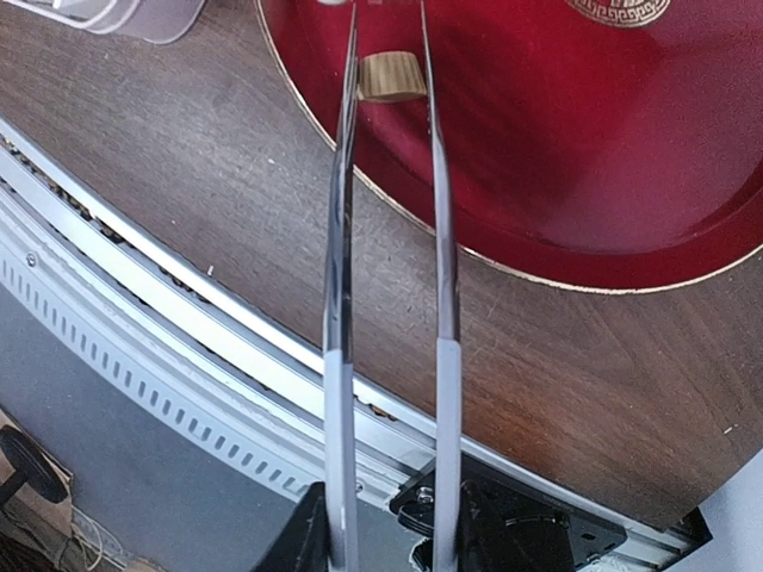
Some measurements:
Suppose the image were accidentally flipped top-to-bottom. On which side of centre would the red plate near (605, 143) then be, left or right?
right
If the robot grabbed at the view's centre and missed the red plate near (605, 143), which way should the next attempt move, right or left?
right
